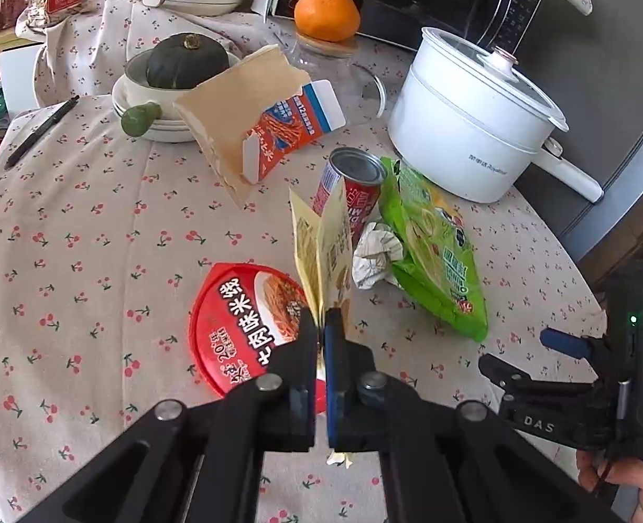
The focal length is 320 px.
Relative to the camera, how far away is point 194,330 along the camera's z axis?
0.206 meters

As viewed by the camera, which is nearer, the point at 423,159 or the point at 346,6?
the point at 346,6

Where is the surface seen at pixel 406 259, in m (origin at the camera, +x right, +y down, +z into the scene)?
(0.064, -0.001, 0.237)

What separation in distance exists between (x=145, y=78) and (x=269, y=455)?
38.2 cm

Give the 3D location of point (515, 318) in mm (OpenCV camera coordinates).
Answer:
(223, 69, 320)

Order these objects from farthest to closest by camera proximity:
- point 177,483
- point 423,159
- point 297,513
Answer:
1. point 423,159
2. point 297,513
3. point 177,483

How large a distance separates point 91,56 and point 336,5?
0.373 metres

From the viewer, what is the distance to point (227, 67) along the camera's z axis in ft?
1.032

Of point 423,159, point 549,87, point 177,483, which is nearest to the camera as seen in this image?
point 177,483

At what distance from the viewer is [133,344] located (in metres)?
0.197

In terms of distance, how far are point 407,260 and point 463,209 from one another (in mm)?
225

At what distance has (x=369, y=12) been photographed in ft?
1.237

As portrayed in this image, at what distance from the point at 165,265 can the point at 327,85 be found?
10.13 inches

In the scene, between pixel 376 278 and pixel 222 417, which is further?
pixel 376 278

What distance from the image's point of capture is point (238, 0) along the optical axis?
1.371 ft

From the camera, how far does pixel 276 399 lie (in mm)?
79

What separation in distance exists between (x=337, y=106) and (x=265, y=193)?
0.136m

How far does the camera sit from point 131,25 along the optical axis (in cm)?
32.2

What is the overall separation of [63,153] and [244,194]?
0.229 metres

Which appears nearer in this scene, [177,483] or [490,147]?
[177,483]

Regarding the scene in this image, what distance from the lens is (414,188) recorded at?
31.6 cm

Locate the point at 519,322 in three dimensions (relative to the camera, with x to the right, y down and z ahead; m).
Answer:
(0.228, 0.074, 0.318)

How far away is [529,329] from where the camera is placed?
0.315 metres
